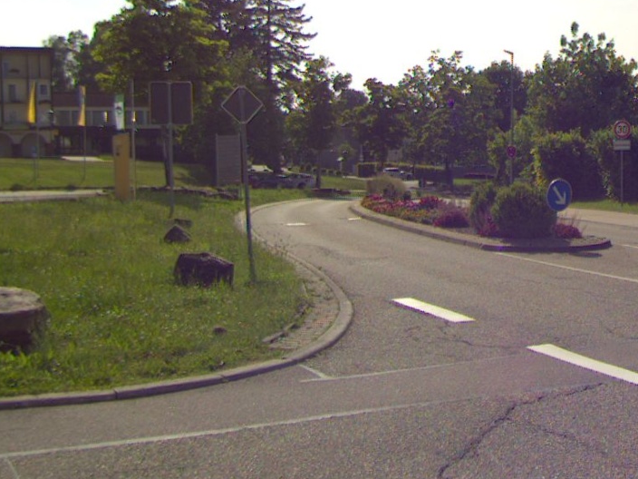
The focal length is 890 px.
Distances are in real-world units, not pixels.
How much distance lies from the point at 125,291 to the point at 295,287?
1.96m

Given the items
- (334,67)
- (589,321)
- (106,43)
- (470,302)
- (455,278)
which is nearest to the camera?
(589,321)

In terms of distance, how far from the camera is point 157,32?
3515 cm

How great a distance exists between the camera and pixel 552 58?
4347cm

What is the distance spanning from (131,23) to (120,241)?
22708mm

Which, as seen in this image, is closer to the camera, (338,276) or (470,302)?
(470,302)

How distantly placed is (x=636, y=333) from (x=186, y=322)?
3978mm

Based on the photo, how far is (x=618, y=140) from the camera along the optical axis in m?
29.7

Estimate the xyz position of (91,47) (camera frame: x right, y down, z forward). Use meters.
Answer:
(-8.57, -7.15, 36.16)

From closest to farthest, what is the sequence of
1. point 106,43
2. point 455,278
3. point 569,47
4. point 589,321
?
point 589,321 < point 455,278 < point 106,43 < point 569,47

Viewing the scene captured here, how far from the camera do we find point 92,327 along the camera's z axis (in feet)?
24.7

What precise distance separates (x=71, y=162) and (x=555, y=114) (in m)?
46.8

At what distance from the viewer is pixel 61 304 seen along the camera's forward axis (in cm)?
847

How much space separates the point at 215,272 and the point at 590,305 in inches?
166

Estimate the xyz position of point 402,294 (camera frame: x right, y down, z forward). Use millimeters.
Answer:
(997, 614, 10459)

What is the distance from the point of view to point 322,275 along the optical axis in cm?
1189

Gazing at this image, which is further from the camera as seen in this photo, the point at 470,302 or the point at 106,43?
the point at 106,43

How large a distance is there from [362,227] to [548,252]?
6.73 m

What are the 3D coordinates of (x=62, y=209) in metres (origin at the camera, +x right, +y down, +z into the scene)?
(-4.98, -0.62, 19.02)

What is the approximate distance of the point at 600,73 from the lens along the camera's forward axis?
1754 inches

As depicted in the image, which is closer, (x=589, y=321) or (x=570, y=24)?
(x=589, y=321)

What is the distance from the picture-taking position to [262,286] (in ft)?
32.7

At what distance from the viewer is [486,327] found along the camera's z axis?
8.32 meters
